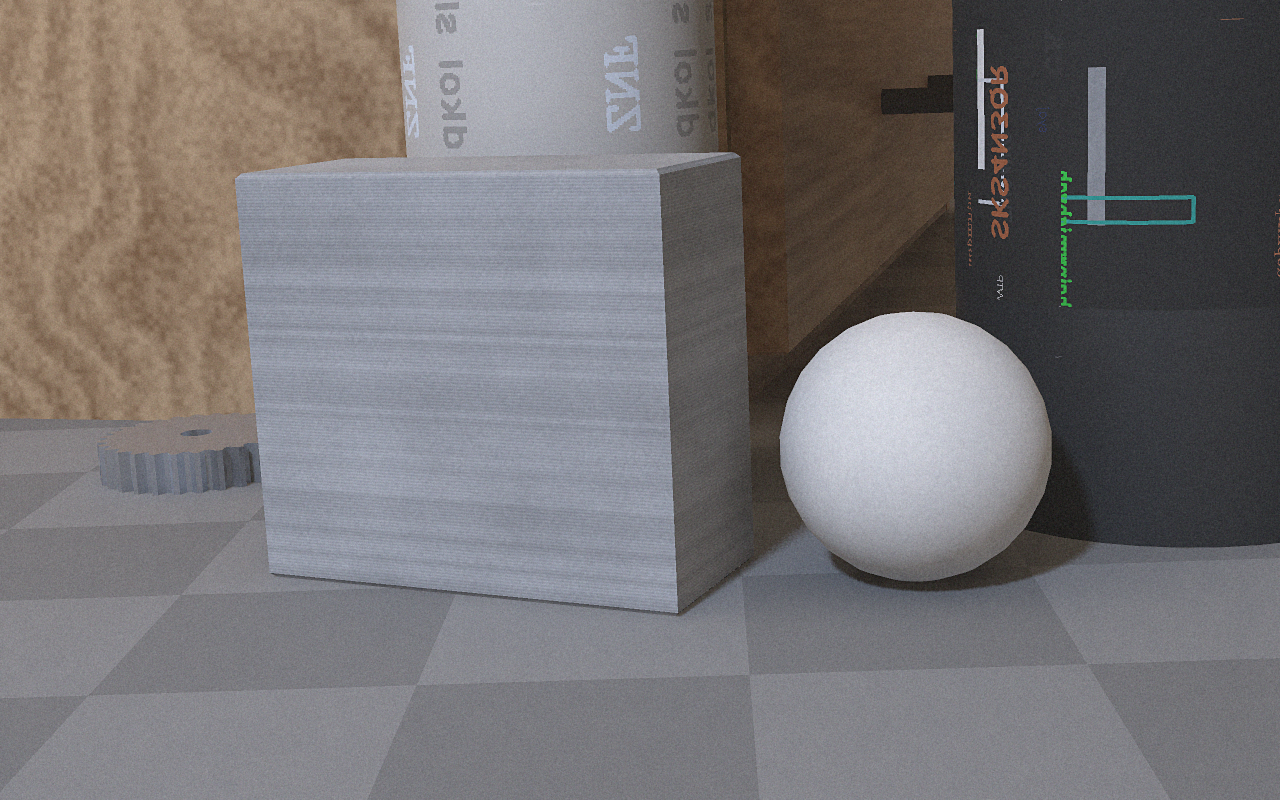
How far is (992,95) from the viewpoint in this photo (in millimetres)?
308

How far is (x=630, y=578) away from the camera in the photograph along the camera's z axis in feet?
0.92

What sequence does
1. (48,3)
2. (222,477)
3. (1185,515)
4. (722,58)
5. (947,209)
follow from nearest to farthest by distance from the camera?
(1185,515), (222,477), (722,58), (48,3), (947,209)

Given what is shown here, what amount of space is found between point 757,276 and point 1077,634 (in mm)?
171

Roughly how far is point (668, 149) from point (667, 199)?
0.07m

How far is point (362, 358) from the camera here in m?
0.29

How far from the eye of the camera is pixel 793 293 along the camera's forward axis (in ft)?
1.39

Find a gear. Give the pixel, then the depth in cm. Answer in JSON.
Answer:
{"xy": [182, 455], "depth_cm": 37.0}

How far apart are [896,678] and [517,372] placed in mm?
76

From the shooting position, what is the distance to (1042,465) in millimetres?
278

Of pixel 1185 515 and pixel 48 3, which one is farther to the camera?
pixel 48 3

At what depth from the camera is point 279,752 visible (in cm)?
23.2

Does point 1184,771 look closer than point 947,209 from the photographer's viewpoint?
Yes

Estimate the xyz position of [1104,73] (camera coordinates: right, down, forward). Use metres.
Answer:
(0.075, -0.052, 0.291)

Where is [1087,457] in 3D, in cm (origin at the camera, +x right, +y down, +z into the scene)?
(7.5, 1.0, 30.5)

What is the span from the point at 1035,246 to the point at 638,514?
0.277 ft

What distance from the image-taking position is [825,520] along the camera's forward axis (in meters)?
0.28

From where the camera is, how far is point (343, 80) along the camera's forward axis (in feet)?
1.36
